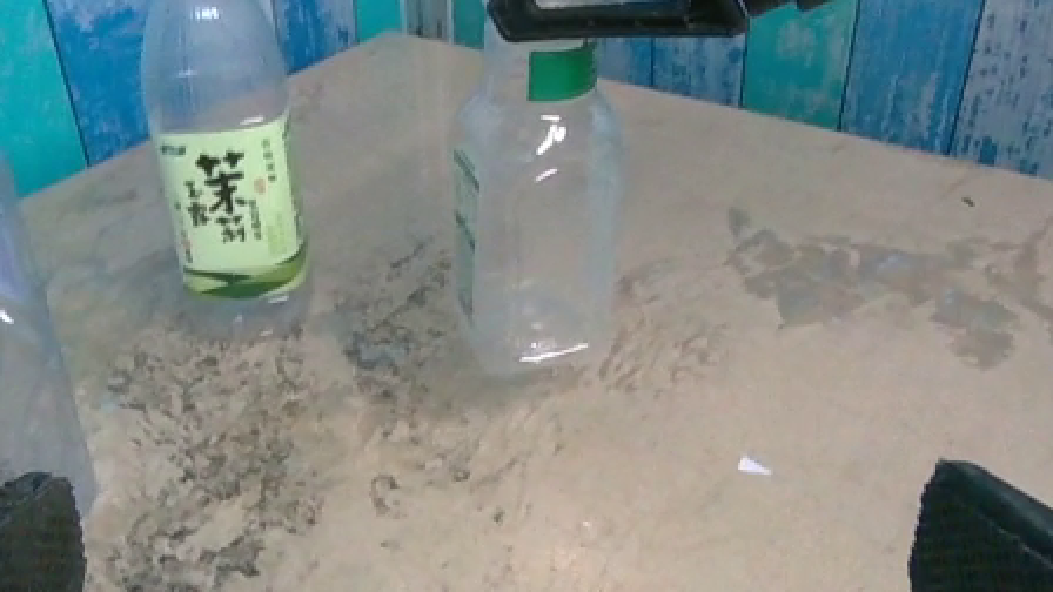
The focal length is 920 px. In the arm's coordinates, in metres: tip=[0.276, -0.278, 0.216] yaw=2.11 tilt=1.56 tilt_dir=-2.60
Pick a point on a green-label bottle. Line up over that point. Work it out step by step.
Green-label bottle: at (222, 137)
Spot straight below the gripper: below the image
Offset right in the image ≈ -0.118 m
Offset up in the image ≈ 0.292 m
Image right, in the arm's axes = (cos(yaw), sin(yaw)) = (cos(2.11), sin(2.11)) = (-0.513, 0.858)
Image up, in the arm's axes = (-sin(yaw), cos(yaw)) = (-0.858, -0.513)
Move = offset right · image right + offset up · image up = -0.118 · (-0.513, 0.858) + 0.292 · (-0.858, -0.513) = (-0.190, -0.251) m
Target = tip + move = (0.276, -0.278) + (-0.190, -0.251) = (0.086, -0.529) m
Length of the move = √((-0.190)² + (-0.251)²) = 0.315 m
Lined up already (within 0.02 m)? 0.315 ≥ 0.02, so no
